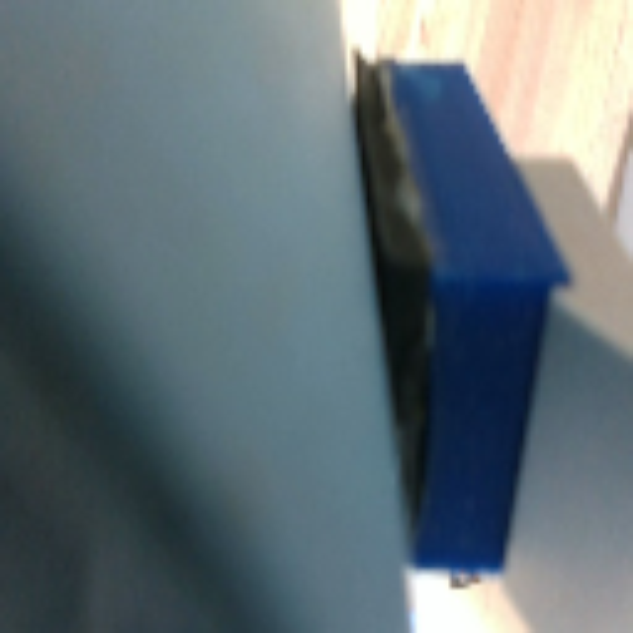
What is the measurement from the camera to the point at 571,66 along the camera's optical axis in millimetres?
548

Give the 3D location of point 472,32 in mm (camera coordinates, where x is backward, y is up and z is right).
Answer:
(-515, 177, 130)

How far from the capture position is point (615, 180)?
0.58 meters

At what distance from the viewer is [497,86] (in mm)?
530

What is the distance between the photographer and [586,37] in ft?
1.80

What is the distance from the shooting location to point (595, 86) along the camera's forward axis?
0.56 meters

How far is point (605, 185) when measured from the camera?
575 mm

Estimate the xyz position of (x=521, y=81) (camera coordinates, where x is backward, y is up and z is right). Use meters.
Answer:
(-0.536, 0.152, 0.178)

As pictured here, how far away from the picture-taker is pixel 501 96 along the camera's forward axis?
1.749 ft

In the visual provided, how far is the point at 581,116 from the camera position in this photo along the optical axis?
0.56 m

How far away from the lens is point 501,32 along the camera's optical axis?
524 millimetres
